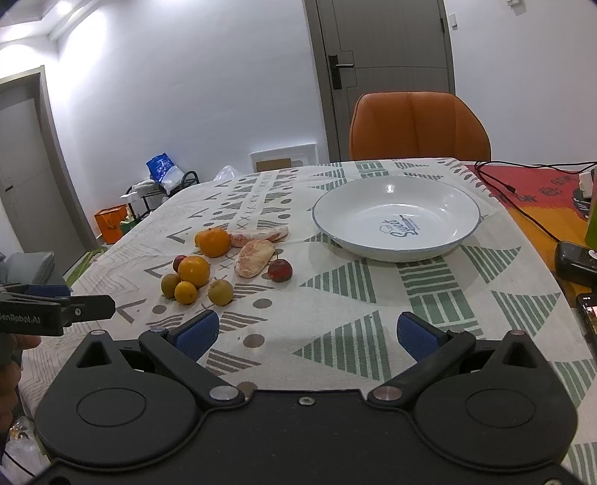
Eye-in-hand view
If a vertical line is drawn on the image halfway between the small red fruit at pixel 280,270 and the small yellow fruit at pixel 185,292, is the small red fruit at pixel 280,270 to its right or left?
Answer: Right
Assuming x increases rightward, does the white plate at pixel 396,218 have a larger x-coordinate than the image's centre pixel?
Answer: Yes
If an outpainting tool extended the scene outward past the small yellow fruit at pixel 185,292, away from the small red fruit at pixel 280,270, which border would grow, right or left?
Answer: Left
